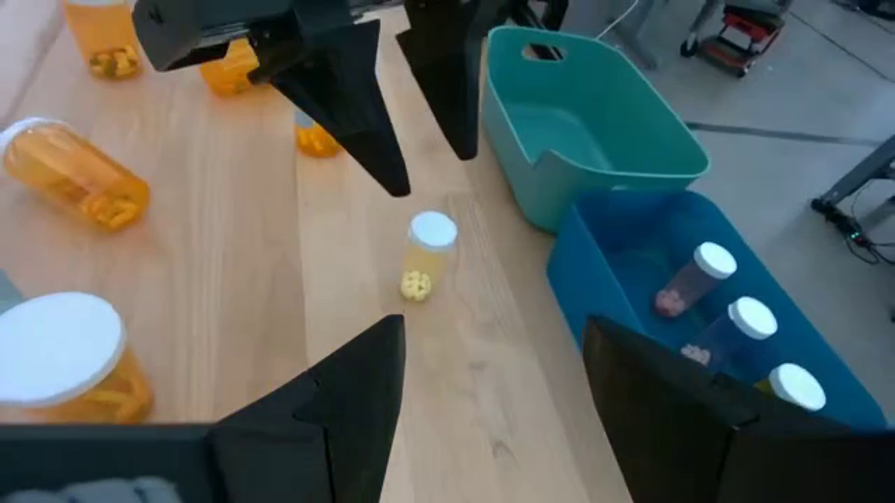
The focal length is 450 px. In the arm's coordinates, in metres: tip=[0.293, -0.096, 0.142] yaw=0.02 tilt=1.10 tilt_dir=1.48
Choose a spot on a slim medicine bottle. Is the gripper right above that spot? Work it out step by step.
Slim medicine bottle: at (425, 254)
Going straight down, the gripper lands at: (400, 496)
Offset right in the image ~ -0.002 m
Offset up in the image ~ 0.114 m
Image right, in the arm's axes = (cos(yaw), sin(yaw)) = (cos(0.02), sin(0.02)) = (1.000, 0.020)
Image up, in the arm's axes = (-sin(yaw), cos(yaw)) = (-0.020, 1.000)
Move = offset right * image right + offset up * image up = -0.002 * (1.000, 0.020) + 0.114 * (-0.020, 1.000) = (-0.004, 0.114) m
Target = tip + move = (0.293, -0.096) + (-0.004, 0.114) = (0.289, 0.018) m
Distance to move = sqrt((-0.004)**2 + 0.114**2) = 0.114 m
Lined up (within 0.02 m)? 0.114 >= 0.02, so no
